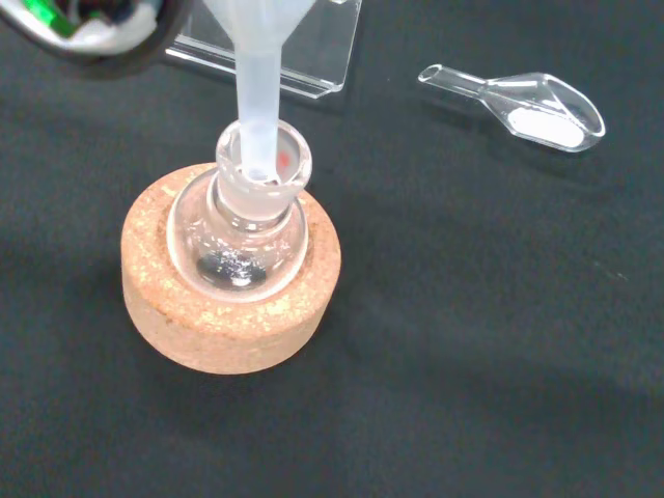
Which is more close to camera, the surface at 425,466 or the surface at 302,121? The surface at 425,466 is closer to the camera.
Which one is deeper in the image, the surface at 254,386 or the surface at 643,332? The surface at 643,332 is further away.
Camera-to-surface at 466,275 range? Answer in centimetres. No need to be exact. I'd estimate 29 centimetres.
Tell me which of the surface at 646,260 and the surface at 189,482 sits nearer to the lens. The surface at 189,482 is closer.
